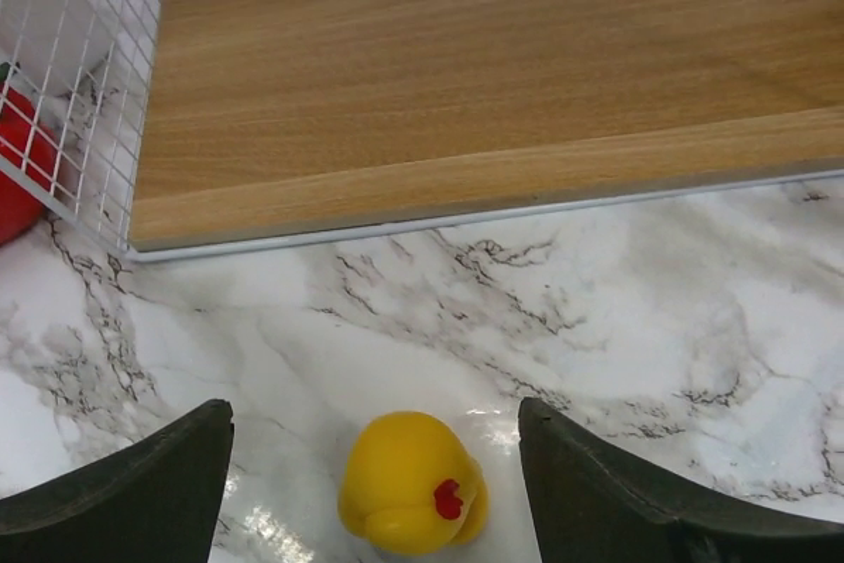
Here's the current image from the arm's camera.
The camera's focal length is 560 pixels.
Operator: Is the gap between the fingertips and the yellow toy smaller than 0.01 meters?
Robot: No.
